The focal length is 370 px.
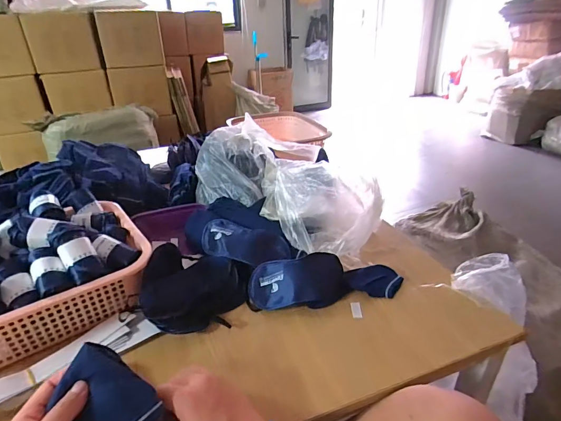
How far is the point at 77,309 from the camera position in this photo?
55.4 cm

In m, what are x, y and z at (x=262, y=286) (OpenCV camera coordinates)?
(-0.030, 0.130, 0.633)

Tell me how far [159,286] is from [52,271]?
14.8 centimetres

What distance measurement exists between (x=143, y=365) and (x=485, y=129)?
2.704m

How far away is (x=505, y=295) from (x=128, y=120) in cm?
253.8

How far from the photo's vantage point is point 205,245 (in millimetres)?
711

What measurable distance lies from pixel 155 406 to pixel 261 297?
26.3 cm

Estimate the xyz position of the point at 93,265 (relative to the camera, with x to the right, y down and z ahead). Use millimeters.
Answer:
(-282, 83, 565)

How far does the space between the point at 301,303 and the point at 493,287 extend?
1.124 ft

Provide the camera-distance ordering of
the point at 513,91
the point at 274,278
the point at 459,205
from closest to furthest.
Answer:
the point at 274,278
the point at 459,205
the point at 513,91

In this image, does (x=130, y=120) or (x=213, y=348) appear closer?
(x=213, y=348)

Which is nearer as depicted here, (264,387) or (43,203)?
(264,387)

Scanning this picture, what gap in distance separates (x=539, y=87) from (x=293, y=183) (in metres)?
2.329

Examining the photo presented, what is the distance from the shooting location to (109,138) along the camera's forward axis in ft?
8.287

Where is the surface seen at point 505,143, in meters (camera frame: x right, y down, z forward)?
(1.424, -0.424, 2.347)

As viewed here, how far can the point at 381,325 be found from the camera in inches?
22.69

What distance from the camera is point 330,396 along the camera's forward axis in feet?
1.615

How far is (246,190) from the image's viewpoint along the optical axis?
76.4cm

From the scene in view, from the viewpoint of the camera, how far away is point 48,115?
8.123 ft

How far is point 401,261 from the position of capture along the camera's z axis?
2.300ft

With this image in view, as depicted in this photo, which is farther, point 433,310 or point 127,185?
point 127,185

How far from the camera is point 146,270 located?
0.585 metres

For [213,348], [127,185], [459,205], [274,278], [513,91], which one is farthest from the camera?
[513,91]
